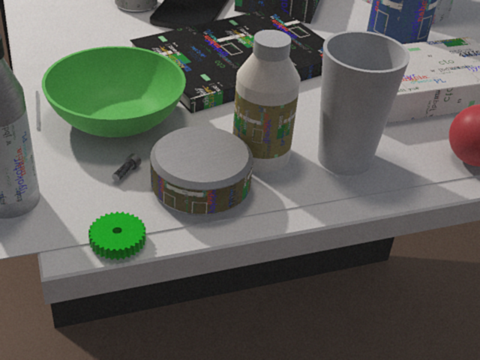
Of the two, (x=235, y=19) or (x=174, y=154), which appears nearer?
(x=174, y=154)

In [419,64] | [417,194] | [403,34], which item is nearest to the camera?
[417,194]

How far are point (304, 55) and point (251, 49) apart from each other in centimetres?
5.8

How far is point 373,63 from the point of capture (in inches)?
23.12

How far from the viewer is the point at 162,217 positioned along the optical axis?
21.34 inches

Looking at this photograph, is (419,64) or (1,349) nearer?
(419,64)

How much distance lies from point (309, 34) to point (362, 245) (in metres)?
1.019

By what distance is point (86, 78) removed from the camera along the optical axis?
2.176 ft

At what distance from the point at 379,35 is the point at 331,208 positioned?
153 millimetres

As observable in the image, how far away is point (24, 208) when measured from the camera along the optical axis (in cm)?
53.1

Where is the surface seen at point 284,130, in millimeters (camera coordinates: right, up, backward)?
(38, 43, -575)

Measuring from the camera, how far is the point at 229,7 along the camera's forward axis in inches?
33.77

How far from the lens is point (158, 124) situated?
0.643 metres

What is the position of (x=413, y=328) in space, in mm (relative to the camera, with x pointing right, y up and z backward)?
(416, -355, -1611)

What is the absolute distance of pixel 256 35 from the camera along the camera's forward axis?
54.6 centimetres

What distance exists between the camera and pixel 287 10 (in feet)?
2.730

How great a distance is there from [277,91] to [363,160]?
10.5 centimetres

